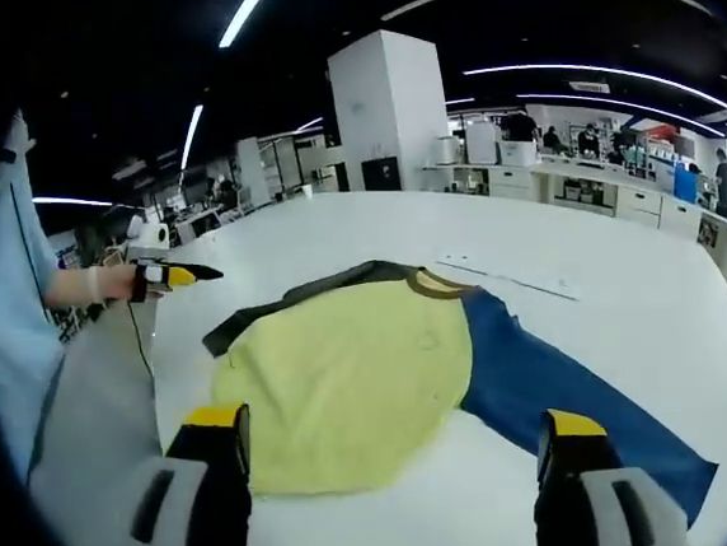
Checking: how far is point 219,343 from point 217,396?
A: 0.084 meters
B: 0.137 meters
B

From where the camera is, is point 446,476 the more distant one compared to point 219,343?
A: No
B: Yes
A

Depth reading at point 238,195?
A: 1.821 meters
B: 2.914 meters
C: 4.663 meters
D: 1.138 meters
C

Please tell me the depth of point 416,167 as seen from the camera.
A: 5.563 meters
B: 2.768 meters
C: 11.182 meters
B

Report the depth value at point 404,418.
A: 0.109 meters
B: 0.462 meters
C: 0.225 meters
C

